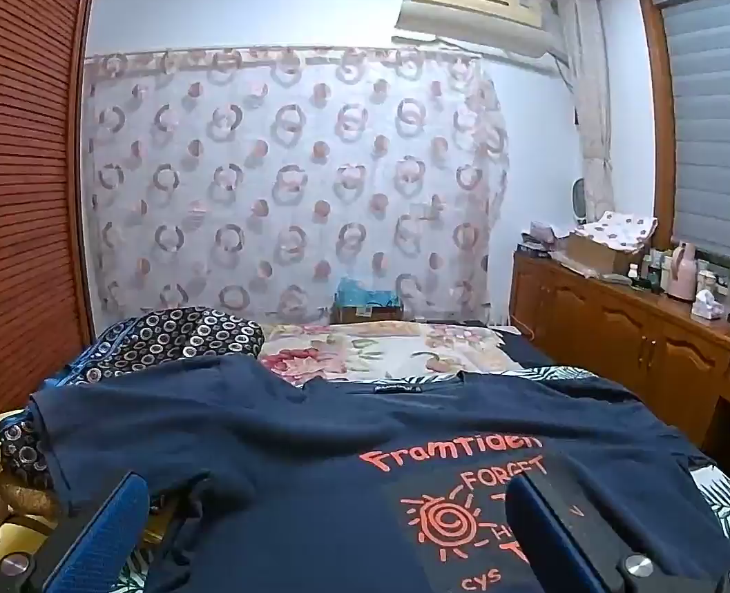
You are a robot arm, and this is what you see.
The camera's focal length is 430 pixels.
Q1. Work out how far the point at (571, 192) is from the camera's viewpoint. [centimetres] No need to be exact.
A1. About 235 cm

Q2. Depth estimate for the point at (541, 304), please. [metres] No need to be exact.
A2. About 2.13 m

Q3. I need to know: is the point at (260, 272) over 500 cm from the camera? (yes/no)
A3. No

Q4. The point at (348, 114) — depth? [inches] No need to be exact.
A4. About 81 in

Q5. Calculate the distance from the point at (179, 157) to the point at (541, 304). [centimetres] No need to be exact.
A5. About 199 cm

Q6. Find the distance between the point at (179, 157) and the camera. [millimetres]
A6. About 1925 mm

